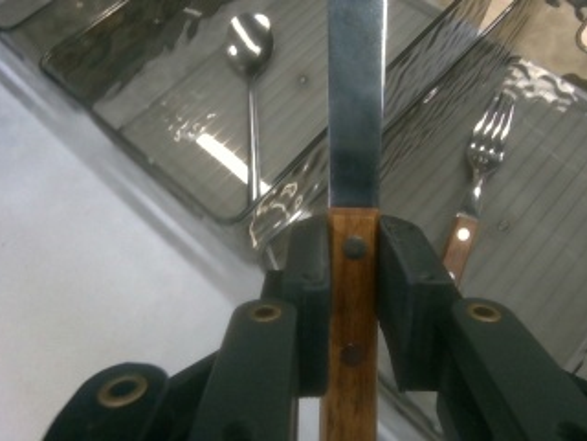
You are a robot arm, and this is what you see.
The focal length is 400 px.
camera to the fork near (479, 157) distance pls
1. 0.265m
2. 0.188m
1. 0.265m

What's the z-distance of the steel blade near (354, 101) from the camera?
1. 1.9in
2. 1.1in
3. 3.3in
3. 3.3in

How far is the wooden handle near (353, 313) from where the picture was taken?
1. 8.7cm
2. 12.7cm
1. 8.7cm

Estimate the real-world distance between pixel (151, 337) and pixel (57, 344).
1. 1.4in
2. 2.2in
2. 2.2in

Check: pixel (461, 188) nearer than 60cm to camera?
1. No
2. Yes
2. Yes

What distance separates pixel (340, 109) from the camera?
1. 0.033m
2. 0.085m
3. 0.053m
2. 0.085m

